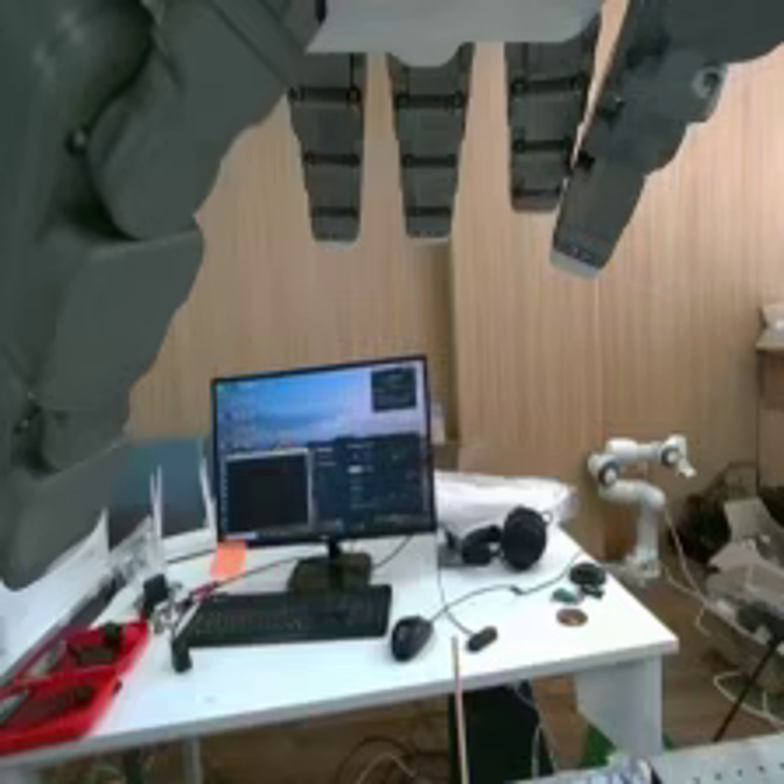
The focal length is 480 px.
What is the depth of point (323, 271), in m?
2.875
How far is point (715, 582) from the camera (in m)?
2.115
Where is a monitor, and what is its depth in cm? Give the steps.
Pixel: (341, 453)
Edge pixels: (214, 460), (427, 448)
Apparent size = √((427 - 214)² + (460 - 448)²) = 213 px
Actual size ≈ 53.9 cm
Depth = focal length × actual size / apparent size = 480 × 53.9 / 213 = 121.5 cm
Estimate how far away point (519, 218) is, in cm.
272.0
